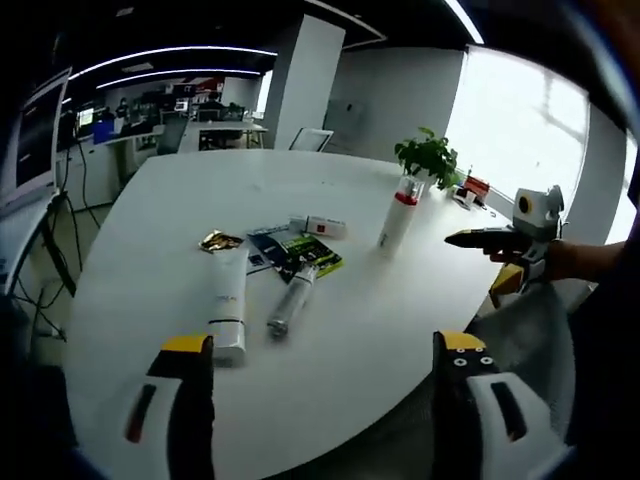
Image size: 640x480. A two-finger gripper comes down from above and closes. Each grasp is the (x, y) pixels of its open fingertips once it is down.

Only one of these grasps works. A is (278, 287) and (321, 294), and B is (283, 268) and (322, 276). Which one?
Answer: A

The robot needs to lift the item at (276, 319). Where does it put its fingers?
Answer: [[279, 292], [313, 305]]

